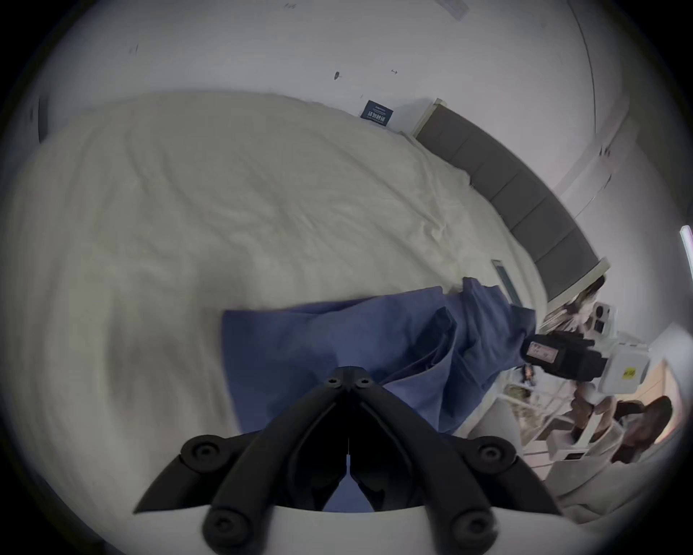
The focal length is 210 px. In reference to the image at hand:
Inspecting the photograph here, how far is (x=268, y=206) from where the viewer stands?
213 mm

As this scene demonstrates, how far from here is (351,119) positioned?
67.2 cm

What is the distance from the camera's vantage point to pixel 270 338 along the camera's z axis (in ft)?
0.462

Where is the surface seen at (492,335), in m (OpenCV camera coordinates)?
(0.198, 0.079, 0.228)

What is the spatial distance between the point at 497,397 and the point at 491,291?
171mm

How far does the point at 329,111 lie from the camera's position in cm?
64.7

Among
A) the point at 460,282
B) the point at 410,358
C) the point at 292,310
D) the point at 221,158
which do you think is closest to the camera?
the point at 292,310

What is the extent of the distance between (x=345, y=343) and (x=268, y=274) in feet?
0.290

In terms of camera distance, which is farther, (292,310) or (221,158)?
(221,158)

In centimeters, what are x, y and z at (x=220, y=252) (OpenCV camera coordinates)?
(-11.2, -2.3, 15.9)

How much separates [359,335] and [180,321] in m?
0.144

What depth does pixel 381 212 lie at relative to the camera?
0.311 meters

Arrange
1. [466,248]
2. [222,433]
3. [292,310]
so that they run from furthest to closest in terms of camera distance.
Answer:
[466,248] → [292,310] → [222,433]

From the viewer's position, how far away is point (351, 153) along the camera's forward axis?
0.403m

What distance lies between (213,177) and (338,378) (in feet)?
0.846

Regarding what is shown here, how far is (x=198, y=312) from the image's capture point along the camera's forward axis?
0.126 metres

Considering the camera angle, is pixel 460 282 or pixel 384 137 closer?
pixel 460 282

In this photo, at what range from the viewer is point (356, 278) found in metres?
0.215

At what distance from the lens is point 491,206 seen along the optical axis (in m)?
0.687

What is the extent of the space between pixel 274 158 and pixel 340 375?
0.313 meters

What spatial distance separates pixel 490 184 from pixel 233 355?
1.014 meters

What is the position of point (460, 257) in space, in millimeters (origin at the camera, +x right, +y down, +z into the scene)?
(226, -41, 369)

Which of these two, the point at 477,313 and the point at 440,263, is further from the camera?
the point at 440,263
